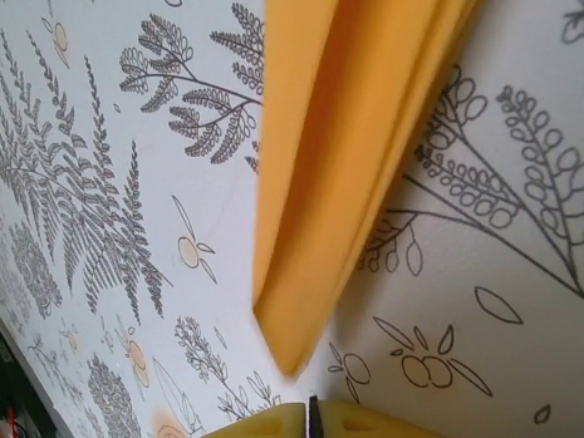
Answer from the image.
Judging by depth only, is the spot at (x=160, y=153) nearer to the viewer than the spot at (x=427, y=131)? Write 1 for yes and 0 for no.
0
Judging by depth only, is the spot at (x=372, y=329) nearer to the viewer than the spot at (x=225, y=357)? Write 1 for yes and 0 for no.
1
Judging by depth only, is the spot at (x=10, y=345) nearer to the viewer than the spot at (x=381, y=370)? Write 1 for yes and 0 for no.
0
Report the point-to-point distance between the spot at (x=160, y=153) and the spot at (x=381, y=370). Roughly is fine.
7 centimetres
Please report the distance between the lens and the spot at (x=265, y=206). Roughly is fine.
8 centimetres
In three-dimensional space, how far apart are the spot at (x=372, y=329) and the spot at (x=10, y=345)? Roughly is fine.
40 centimetres
